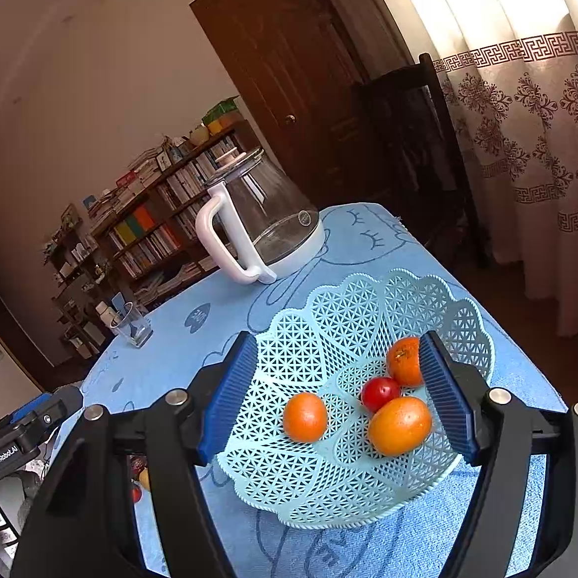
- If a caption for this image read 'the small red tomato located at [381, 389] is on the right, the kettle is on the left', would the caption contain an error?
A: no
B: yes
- A
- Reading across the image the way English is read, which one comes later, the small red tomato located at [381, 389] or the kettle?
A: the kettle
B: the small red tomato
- B
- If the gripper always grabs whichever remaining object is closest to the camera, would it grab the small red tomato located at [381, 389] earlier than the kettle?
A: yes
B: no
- A
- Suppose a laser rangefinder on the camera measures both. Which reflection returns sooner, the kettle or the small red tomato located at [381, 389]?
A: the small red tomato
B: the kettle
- A
